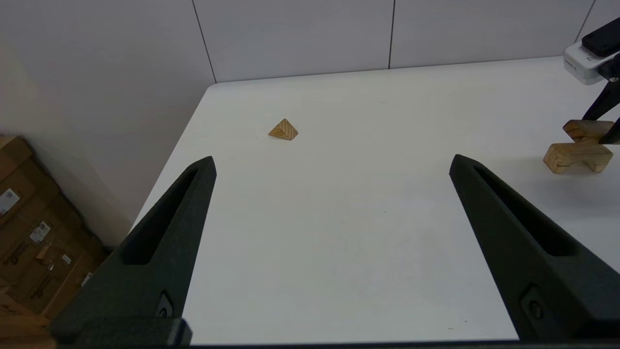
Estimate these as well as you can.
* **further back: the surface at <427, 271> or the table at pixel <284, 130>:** The table at pixel <284, 130>.
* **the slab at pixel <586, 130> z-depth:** 0.37 meters.
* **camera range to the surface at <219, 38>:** 0.67 meters.
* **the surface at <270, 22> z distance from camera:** 0.65 meters.
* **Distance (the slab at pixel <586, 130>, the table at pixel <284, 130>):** 0.41 meters.
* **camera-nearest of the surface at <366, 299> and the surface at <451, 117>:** The surface at <366, 299>.
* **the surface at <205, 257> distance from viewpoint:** 0.35 meters.
